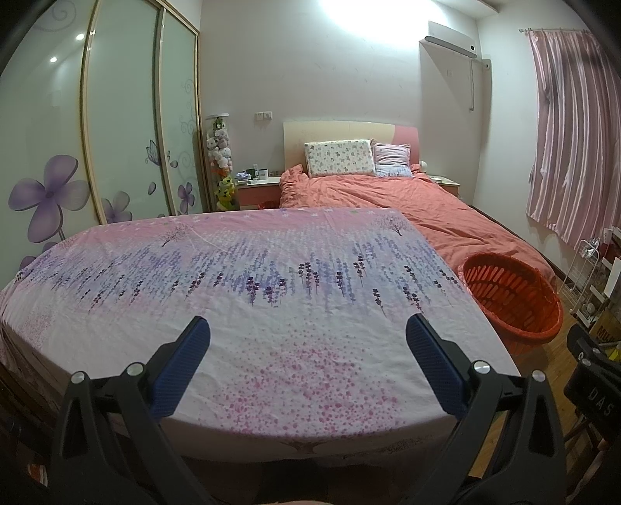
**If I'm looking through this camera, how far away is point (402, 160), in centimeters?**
I'd estimate 217 cm.

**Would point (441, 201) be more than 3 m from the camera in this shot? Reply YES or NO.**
NO

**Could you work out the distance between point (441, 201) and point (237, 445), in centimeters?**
The distance is about 182 cm.

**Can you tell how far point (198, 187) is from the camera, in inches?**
Close to 84 in.

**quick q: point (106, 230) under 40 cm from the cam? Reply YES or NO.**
NO

